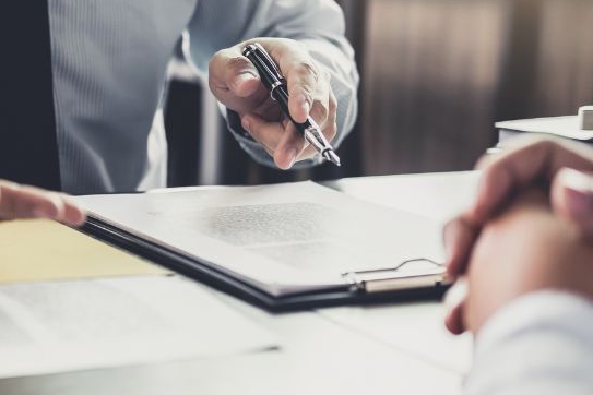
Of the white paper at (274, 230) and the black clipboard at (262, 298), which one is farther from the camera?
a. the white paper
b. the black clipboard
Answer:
a. the white paper
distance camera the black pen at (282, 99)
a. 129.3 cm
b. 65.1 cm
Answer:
a. 129.3 cm
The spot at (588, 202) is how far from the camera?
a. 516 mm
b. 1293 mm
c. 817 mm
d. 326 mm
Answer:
c. 817 mm
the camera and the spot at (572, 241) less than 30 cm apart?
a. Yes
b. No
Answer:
b. No
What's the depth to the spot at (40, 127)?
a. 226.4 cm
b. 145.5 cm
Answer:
b. 145.5 cm
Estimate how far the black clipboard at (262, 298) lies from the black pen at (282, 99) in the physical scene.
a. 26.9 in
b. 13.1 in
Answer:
b. 13.1 in
